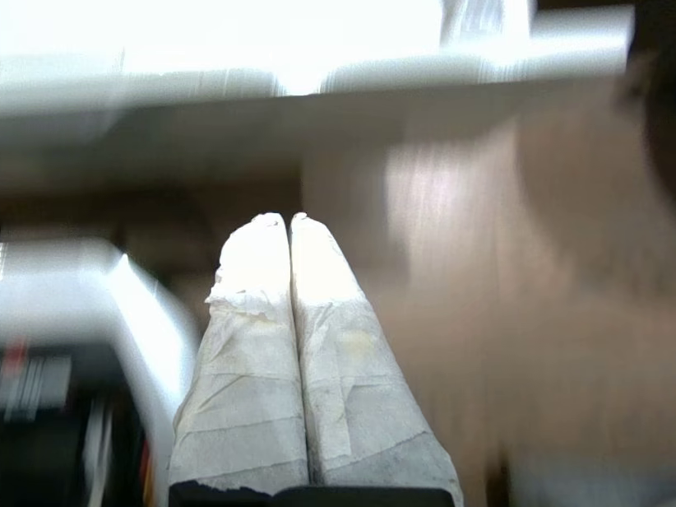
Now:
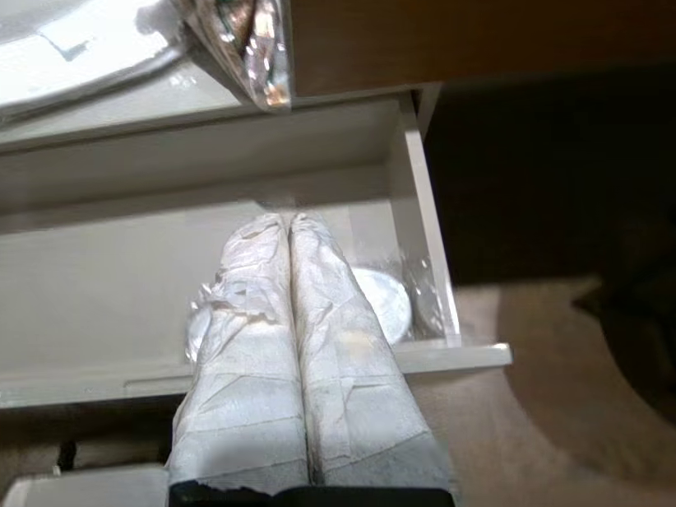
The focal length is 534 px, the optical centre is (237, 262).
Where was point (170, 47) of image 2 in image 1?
out of view
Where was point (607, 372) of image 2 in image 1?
[639, 171]
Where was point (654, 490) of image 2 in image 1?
[660, 303]
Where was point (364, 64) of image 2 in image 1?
out of view
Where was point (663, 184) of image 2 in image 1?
out of view
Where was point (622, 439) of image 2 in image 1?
[638, 248]
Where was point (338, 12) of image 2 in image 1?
out of view
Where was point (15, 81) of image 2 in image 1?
out of view
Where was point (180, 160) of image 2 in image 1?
out of view
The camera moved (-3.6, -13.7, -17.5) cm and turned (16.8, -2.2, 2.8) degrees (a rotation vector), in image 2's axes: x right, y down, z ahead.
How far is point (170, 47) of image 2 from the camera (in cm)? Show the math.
Match in image 1: out of view, so can't triangulate
Estimated depth: about 55.3 cm
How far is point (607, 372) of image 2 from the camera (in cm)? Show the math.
Match in image 1: (639, 171)
Lens distortion: too large to triangulate
Estimated depth: about 97.2 cm
